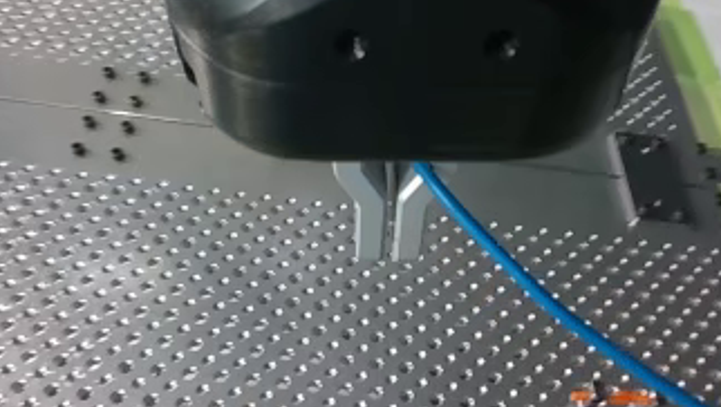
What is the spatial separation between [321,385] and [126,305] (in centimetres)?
14.2

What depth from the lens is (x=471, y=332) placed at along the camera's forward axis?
478mm

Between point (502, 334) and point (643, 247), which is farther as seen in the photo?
point (643, 247)

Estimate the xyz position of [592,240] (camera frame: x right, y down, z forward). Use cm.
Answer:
(18.3, 2.9, 54.7)

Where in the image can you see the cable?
(551, 307)

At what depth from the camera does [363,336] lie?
46.3 centimetres

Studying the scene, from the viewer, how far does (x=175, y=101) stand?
575 millimetres

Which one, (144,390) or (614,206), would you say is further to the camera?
(614,206)

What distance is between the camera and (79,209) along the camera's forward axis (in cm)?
49.6

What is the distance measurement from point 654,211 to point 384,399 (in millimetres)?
288

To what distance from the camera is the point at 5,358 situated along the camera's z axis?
0.419 meters

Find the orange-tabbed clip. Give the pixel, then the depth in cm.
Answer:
(610, 401), 28.4 cm

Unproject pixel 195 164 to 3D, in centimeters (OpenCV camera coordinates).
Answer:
(-13.1, -3.1, 53.6)

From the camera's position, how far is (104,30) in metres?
0.618

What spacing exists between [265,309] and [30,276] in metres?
0.163

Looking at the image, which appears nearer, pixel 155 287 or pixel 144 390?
pixel 144 390

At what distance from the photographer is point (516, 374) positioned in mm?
462

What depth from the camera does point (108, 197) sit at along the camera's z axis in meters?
0.504

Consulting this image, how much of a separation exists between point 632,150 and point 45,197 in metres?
0.487
